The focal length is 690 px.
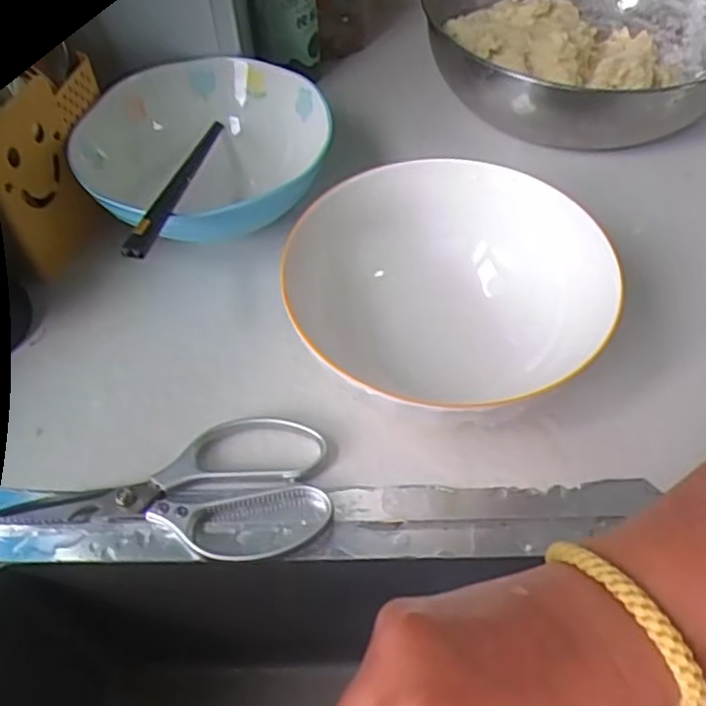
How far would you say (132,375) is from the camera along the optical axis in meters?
0.492

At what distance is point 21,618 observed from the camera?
1.699ft

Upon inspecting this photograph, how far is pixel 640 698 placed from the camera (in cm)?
20.3

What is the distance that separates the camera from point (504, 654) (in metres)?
0.198

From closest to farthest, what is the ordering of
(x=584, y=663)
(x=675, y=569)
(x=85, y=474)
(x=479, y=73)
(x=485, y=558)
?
(x=584, y=663) < (x=675, y=569) < (x=485, y=558) < (x=85, y=474) < (x=479, y=73)

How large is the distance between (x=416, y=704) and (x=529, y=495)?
10.10 inches

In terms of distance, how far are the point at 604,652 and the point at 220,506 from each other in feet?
0.887

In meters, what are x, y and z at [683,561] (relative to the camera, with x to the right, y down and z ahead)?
(0.109, 0.069, 0.226)

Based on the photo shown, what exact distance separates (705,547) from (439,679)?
0.340 feet

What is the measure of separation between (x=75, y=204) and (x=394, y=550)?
36.9cm

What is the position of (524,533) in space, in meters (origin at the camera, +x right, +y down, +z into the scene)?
(0.102, 0.108, 0.411)

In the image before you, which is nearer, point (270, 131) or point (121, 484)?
point (121, 484)

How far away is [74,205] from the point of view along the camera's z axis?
550mm

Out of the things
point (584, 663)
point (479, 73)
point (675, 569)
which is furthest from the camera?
point (479, 73)

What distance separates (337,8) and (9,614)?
66.4 cm

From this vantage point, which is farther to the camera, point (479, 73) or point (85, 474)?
point (479, 73)

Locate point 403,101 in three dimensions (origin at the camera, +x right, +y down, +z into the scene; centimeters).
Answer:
(5.2, -26.1, 71.4)

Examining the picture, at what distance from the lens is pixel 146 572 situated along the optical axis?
416 mm

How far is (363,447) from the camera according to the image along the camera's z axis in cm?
44.8

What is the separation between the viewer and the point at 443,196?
472 millimetres

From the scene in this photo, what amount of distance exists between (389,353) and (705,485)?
9.16 inches

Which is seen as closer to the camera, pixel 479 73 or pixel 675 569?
pixel 675 569

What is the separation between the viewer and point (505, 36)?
0.637 meters
